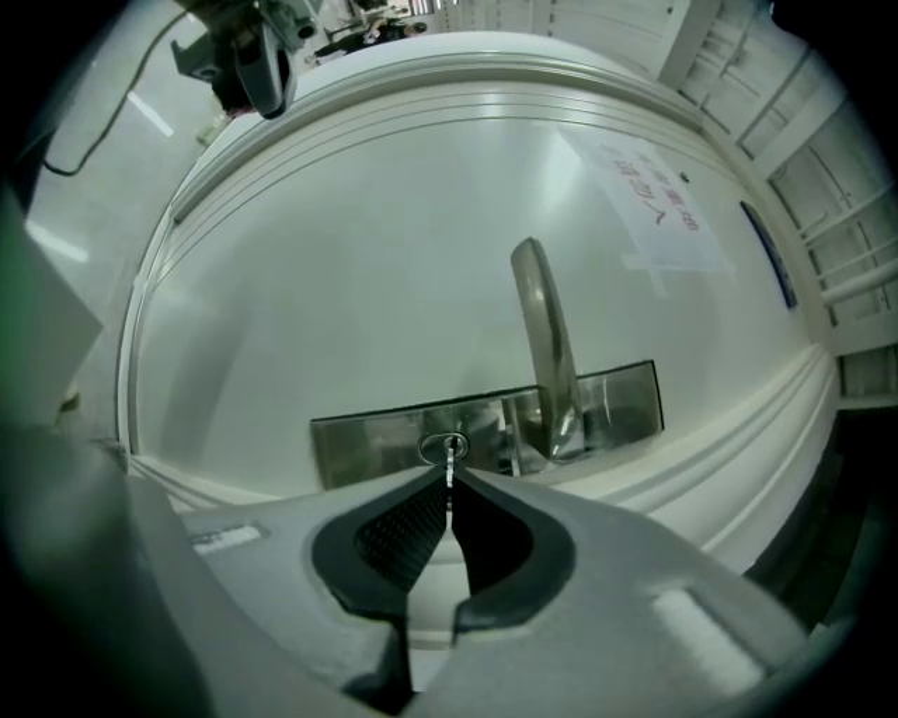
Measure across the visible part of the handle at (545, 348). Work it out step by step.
True size: about 2.3 cm
Edge pixels: (530, 350), (571, 345)
Size in pixels = sqrt((571 - 530)^2 + (350 - 345)^2) = 41 px
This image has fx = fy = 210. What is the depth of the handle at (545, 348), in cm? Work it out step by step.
Depth = focal length * true size / size in pixels = 210 * 2.3 / 41 = 11.8 cm
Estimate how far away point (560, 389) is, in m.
0.107
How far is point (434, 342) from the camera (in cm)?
18.5
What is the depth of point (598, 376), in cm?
16.3
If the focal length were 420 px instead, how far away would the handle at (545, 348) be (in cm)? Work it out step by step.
Depth = focal length * true size / size in pixels = 420 * 2.3 / 41 = 23.6 cm
